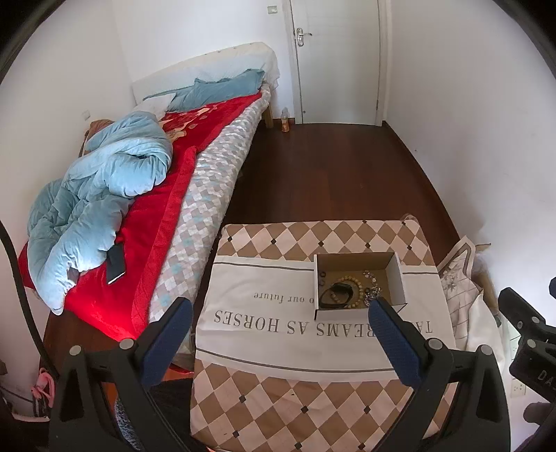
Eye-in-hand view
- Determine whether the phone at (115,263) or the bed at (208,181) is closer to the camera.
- the phone
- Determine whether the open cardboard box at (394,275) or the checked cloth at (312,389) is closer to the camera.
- the checked cloth
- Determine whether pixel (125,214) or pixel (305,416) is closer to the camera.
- pixel (305,416)
